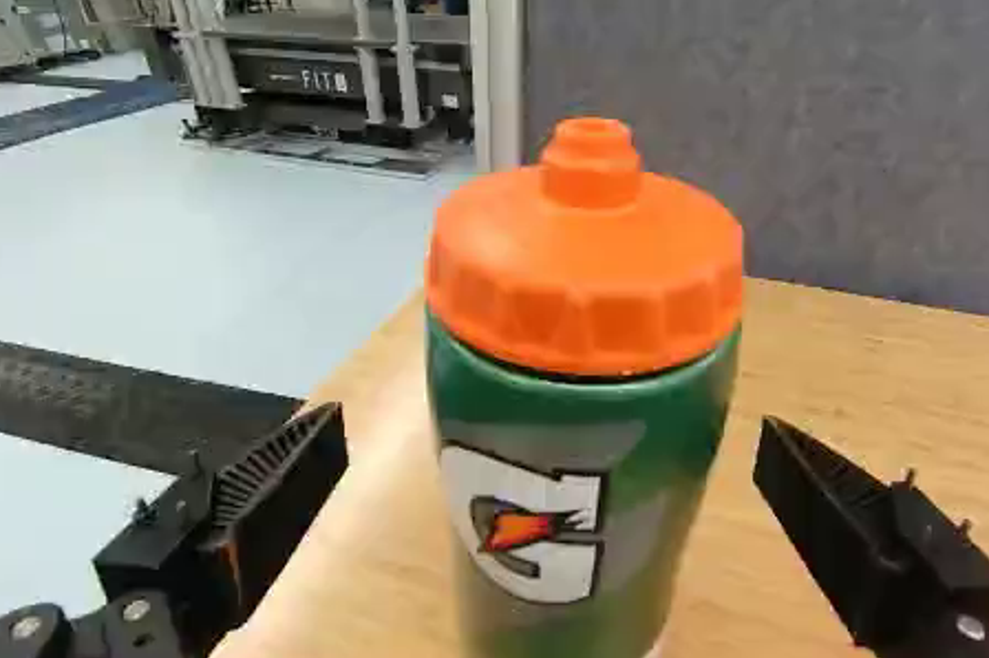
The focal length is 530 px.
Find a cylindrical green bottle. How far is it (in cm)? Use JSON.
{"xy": [581, 268], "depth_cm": 11.7}
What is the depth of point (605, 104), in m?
0.488
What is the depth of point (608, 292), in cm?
11.5
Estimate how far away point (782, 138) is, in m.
0.456
